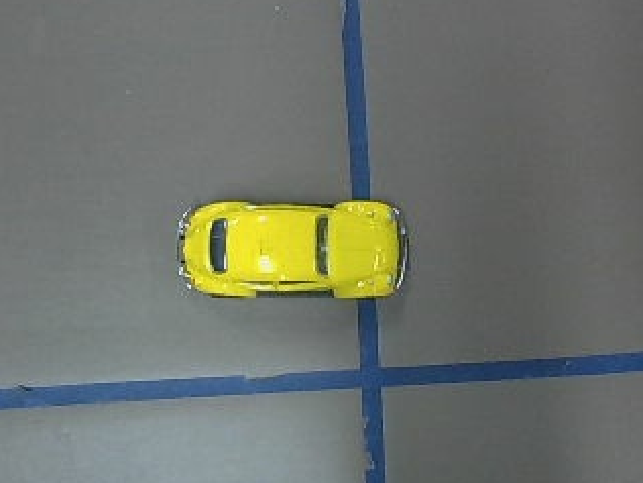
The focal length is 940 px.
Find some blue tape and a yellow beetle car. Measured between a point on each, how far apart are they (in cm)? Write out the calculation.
Blue tape: pixel (357, 86), depth ≈ 47.9 cm
Yellow beetle car: pixel (294, 249), depth ≈ 44.8 cm
Difference across the image ≈ 9.0 cm
Depth difference = 47.9 - 44.8 = 3.1 cm
Total distance = √(difference across the image² + depth difference²) = √(9.0² + 3.1²) = 9.5 cm
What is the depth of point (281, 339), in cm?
48.1
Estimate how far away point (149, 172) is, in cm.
47.8
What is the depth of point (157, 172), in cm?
47.8
